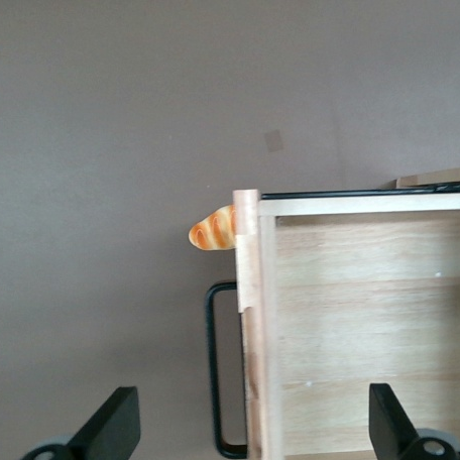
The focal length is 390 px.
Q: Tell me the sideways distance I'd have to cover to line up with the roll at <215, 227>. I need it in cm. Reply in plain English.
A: The horizontal offset in the image from the tool tip to the roll at <215, 227> is 7.8 centimeters to the left.
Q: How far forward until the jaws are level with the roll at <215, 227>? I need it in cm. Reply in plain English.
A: Measured along the approach axis, the fingertips are short of the roll at <215, 227> by 40.4 centimeters.
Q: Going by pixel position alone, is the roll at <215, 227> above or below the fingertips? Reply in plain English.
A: In the shot, the roll at <215, 227> is above the fingertips.
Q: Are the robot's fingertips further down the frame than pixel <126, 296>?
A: Yes.
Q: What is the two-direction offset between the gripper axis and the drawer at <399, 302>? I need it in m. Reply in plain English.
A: In the gripper's frame, pointing the fingers straight at the drawer at <399, 302> calls for a shift of 0.137 meters to the right and 0.043 meters down.
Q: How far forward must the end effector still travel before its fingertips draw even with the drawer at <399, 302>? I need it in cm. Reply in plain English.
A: For the fingertips to be even with the drawer at <399, 302>, the arm must advance 23.6 centimeters.
